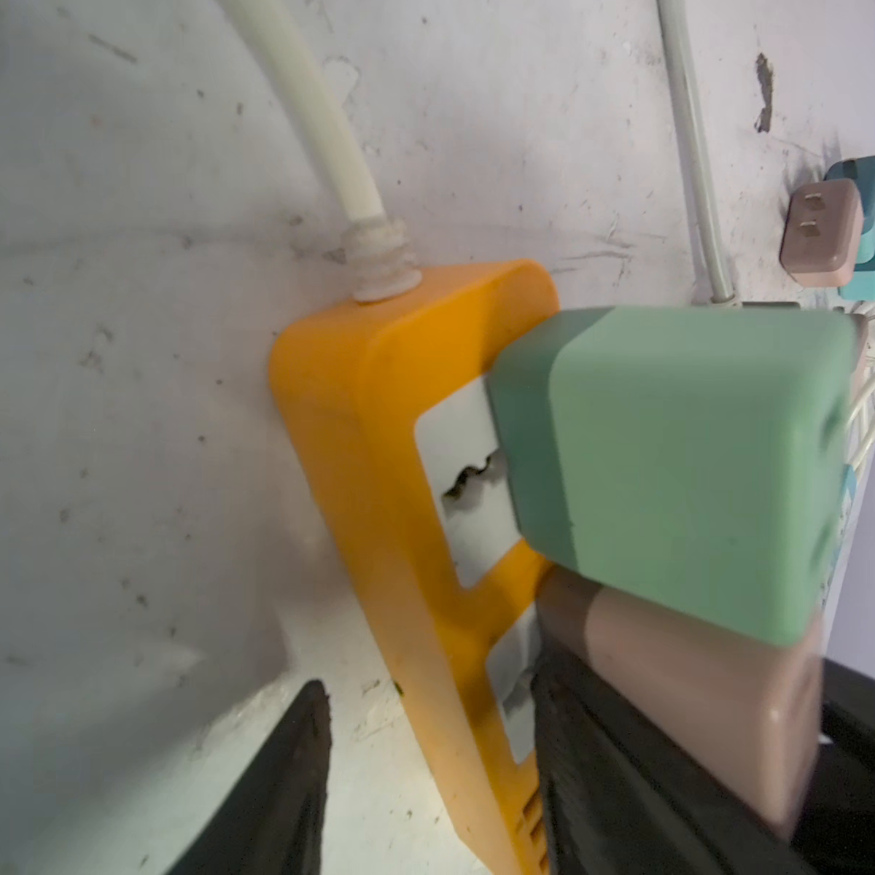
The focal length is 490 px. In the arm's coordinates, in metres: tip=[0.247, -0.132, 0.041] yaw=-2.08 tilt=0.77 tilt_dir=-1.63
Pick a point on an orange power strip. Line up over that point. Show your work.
Orange power strip: pixel (382, 454)
Where the gripper would land: (409, 692)
Error right in the picture ≈ -0.014 m
Error up in the picture ≈ 0.051 m
Picture right, in the arm's axes = (cos(yaw), sin(yaw)) = (cos(-2.08), sin(-2.08)) = (-0.487, -0.873)
Picture up, in the arm's axes = (-sin(yaw), cos(yaw)) = (0.873, -0.487)
Move = error right × picture right + error up × picture up = -0.014 × (-0.487, -0.873) + 0.051 × (0.873, -0.487) = (0.051, -0.013) m
Goal = tip + move = (0.247, -0.132) + (0.051, -0.013) = (0.298, -0.145) m
Length of the move = √(0.051² + (-0.013)²) = 0.053 m
Lined up already (within 0.02 m)? 0.053 ≥ 0.02, so no
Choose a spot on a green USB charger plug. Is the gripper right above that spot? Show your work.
Green USB charger plug: pixel (677, 461)
Where the gripper would land: (409, 692)
Error right in the picture ≈ 0.010 m
Error up in the picture ≈ 0.051 m
Picture right, in the arm's axes = (cos(yaw), sin(yaw)) = (cos(-2.08), sin(-2.08)) = (-0.487, -0.873)
Picture up, in the arm's axes = (-sin(yaw), cos(yaw)) = (0.873, -0.487)
Move = error right × picture right + error up × picture up = 0.010 × (-0.487, -0.873) + 0.051 × (0.873, -0.487) = (0.040, -0.034) m
Goal = tip + move = (0.247, -0.132) + (0.040, -0.034) = (0.287, -0.166) m
Length of the move = √(0.040² + (-0.034)²) = 0.052 m
Lined up (within 0.02 m)? 0.052 ≥ 0.02, so no
